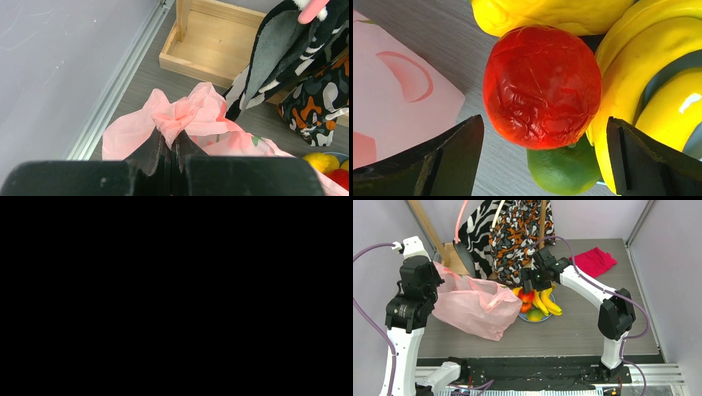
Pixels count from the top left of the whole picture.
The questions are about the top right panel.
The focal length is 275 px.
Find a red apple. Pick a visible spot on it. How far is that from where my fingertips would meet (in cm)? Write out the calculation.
Where the fingertips would meet: pixel (545, 123), depth ≈ 14.9 cm
Red apple: pixel (539, 84), depth ≈ 14.3 cm
Forward = object depth − fingertip depth = 14.3 − 14.9 = -0.6 cm
Right of the fingertips ≈ -0.3 cm
Down from the fingertips ≈ -2.1 cm
Total distance = √(forward² + right² + down²) = √((-0.6)² + (-0.3)² + (-2.1)²) = 2.2 cm
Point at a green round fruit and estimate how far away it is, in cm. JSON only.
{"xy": [560, 168], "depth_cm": 22.2}
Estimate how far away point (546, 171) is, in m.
0.225
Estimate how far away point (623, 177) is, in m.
0.123
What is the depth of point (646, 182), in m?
0.095
